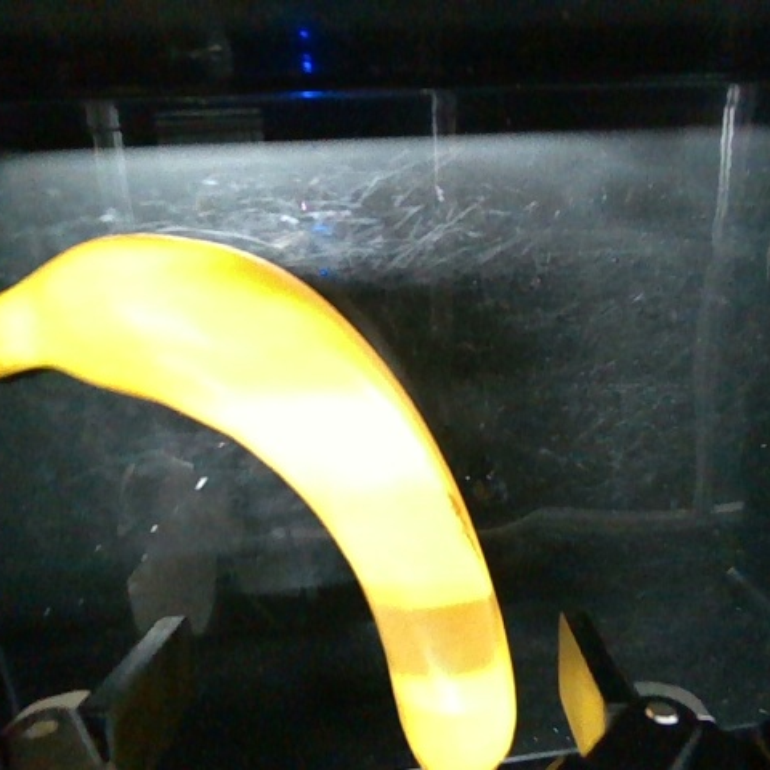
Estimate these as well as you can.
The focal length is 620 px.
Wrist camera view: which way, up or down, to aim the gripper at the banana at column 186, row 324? Up.
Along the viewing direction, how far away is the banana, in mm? 130mm.
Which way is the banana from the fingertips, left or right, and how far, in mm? Left by 38mm.
